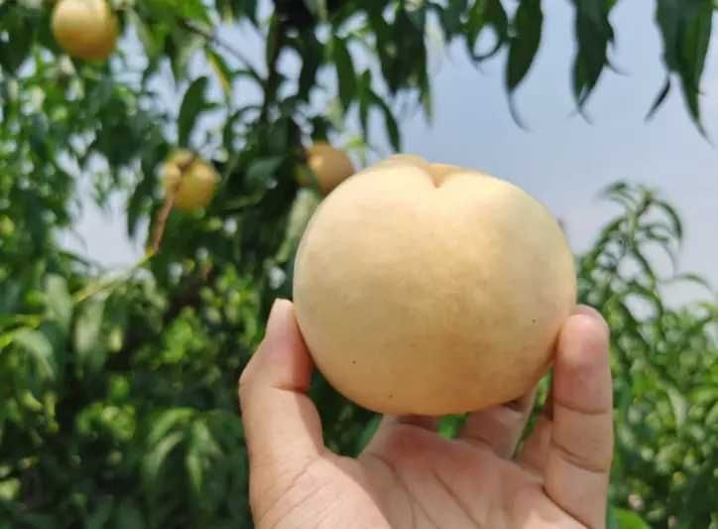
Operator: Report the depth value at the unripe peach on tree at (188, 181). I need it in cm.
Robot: About 179.0 centimetres.
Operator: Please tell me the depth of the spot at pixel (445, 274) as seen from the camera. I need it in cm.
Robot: About 113.0 centimetres.
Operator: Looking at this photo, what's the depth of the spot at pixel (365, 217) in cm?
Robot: About 115.1 centimetres.
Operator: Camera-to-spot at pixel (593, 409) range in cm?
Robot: About 115.8 centimetres.
